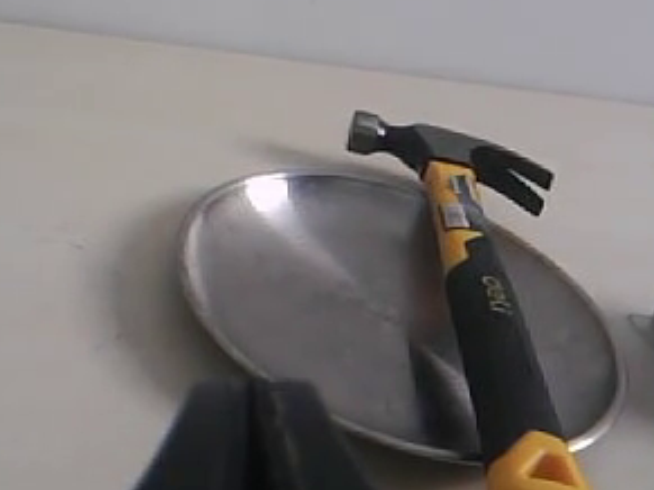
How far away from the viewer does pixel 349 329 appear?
1.599 ft

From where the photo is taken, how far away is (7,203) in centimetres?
50.2

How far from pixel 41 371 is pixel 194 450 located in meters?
0.333

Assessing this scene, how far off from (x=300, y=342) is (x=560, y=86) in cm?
41.4

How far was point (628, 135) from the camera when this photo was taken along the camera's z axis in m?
0.770

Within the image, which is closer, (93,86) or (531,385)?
(531,385)

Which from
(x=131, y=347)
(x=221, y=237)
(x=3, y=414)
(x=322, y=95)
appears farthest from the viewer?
(x=322, y=95)

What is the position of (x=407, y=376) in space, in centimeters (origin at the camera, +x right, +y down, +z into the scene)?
(3.3, 5.5, 47.2)

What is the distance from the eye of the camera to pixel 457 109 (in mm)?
735

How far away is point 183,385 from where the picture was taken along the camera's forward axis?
0.431 metres

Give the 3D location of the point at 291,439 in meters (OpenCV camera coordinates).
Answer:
(-0.003, 0.017, 0.102)

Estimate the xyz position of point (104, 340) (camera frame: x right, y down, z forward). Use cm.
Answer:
(-8.9, 3.8, 44.1)

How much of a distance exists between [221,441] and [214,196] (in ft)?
1.366

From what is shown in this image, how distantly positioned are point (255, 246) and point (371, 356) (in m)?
0.078

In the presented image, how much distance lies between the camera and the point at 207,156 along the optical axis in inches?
23.16

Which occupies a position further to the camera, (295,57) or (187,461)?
(295,57)

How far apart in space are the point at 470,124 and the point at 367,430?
346 mm

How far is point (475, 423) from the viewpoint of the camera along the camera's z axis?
0.456 metres

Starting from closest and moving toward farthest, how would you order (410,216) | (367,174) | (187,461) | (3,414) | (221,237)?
(187,461) → (3,414) → (221,237) → (410,216) → (367,174)

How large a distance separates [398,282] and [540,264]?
76 millimetres

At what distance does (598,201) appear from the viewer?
673 mm

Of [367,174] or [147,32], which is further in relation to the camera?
[147,32]

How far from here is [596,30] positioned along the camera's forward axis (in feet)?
2.578
